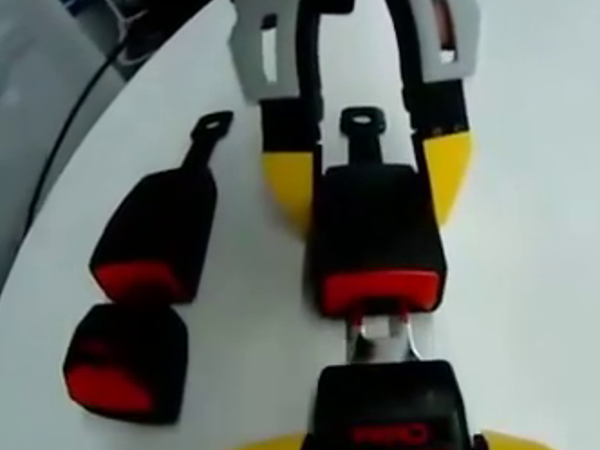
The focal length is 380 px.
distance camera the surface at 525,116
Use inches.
~9.2 in
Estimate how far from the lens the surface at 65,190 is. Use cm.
~25.7 cm
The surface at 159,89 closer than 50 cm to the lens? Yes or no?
Yes
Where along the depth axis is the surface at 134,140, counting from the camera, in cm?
~28.0 cm
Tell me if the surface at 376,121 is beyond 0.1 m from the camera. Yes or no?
Yes
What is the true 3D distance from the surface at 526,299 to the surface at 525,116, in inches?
~6.1 in
